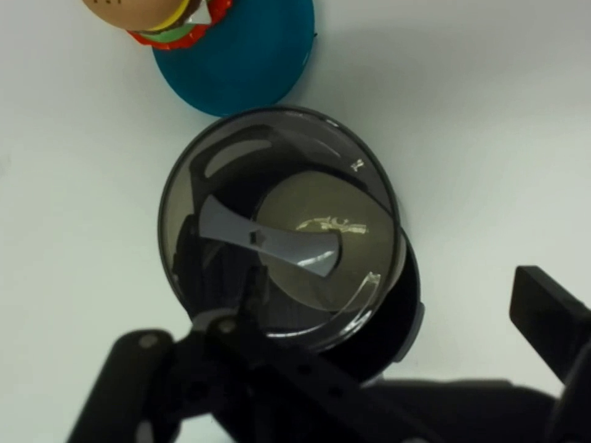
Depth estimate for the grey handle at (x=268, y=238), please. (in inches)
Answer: 7.4 inches
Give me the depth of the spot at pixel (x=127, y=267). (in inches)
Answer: 12.5 inches
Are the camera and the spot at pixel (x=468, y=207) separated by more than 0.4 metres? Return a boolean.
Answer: false
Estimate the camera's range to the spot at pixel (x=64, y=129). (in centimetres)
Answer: 30.0 centimetres
